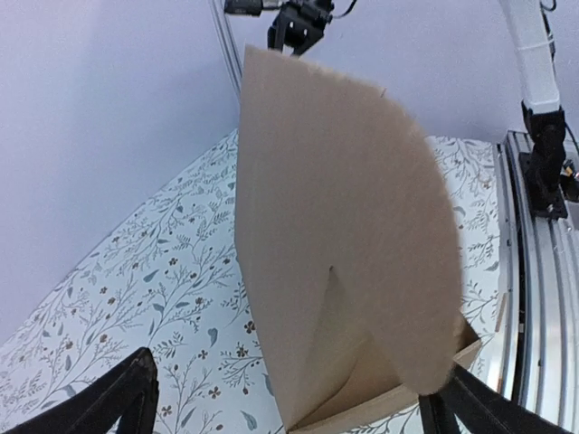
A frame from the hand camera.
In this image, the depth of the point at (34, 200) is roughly 0.442 m.
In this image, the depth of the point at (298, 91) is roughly 0.132 m.
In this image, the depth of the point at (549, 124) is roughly 0.339 m.
